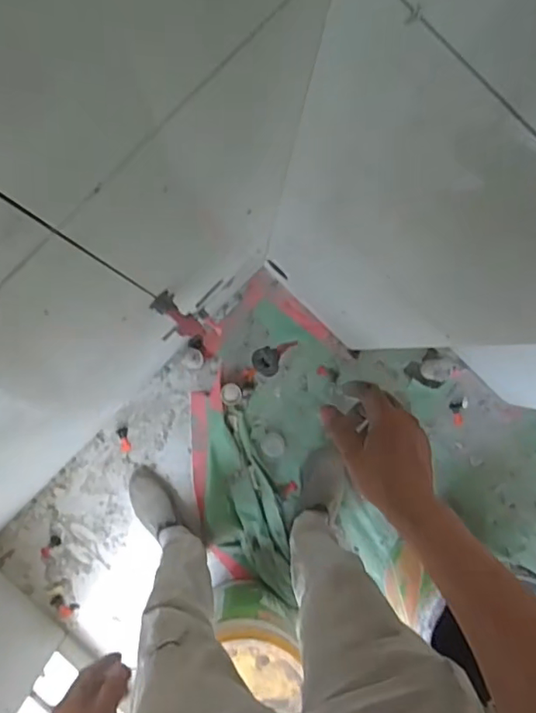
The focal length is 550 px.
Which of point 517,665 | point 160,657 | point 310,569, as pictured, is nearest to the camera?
point 517,665

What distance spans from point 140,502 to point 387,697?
86.9cm

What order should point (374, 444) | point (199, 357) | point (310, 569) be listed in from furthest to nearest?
point (199, 357) > point (310, 569) > point (374, 444)

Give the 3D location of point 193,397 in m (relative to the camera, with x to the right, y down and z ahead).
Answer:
(-0.193, 0.108, 1.416)

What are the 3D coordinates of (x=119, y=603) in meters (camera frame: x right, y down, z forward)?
(-0.384, 0.637, 1.413)

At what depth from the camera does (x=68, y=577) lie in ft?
4.59

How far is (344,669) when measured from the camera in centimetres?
76.8

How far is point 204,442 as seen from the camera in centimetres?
141.4

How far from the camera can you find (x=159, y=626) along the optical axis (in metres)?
0.89

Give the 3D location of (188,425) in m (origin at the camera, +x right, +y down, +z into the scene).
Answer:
(-0.204, 0.180, 1.415)

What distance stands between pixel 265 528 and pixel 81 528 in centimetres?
46.9

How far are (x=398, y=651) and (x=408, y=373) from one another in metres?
0.84

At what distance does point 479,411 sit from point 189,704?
3.390 feet

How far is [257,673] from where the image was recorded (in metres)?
1.11

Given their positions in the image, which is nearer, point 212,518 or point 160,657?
point 160,657

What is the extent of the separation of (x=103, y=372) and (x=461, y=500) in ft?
3.26

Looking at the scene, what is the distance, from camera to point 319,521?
133.7 cm

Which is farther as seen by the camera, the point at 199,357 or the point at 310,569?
the point at 199,357

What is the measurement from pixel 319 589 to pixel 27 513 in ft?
2.85

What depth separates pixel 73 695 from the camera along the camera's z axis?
0.60 meters

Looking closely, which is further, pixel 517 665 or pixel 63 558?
pixel 63 558

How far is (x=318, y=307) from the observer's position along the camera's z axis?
1.40m

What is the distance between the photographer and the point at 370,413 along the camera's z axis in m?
0.56
